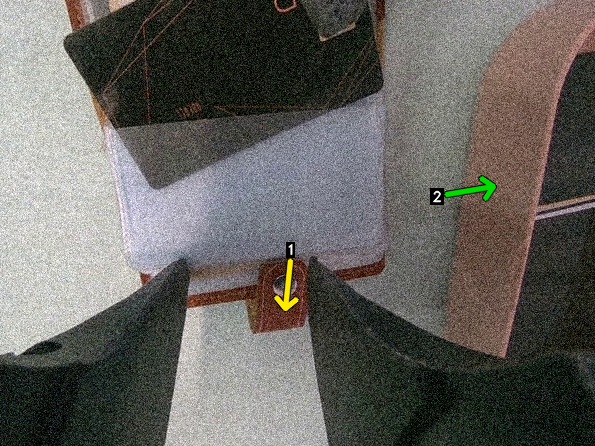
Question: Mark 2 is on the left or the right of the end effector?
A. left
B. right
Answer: B.

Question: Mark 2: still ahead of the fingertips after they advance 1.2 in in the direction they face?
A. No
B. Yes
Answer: A.

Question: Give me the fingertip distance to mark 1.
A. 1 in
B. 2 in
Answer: A.

